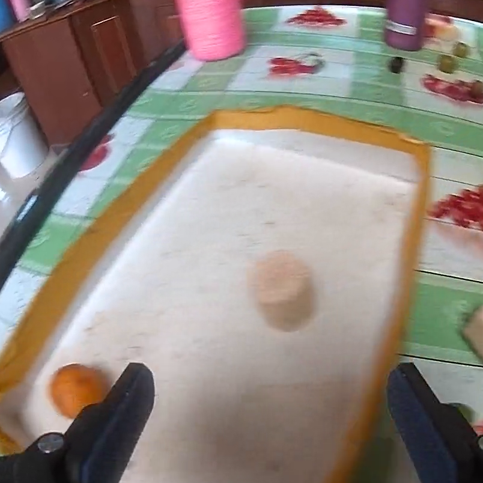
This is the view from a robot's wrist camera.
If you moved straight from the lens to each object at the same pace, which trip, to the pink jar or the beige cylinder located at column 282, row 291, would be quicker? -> The beige cylinder.
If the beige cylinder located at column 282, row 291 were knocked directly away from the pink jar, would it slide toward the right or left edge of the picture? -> Right.
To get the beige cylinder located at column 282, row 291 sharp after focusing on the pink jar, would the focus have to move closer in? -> Yes.
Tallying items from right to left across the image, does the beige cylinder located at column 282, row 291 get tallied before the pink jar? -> Yes.
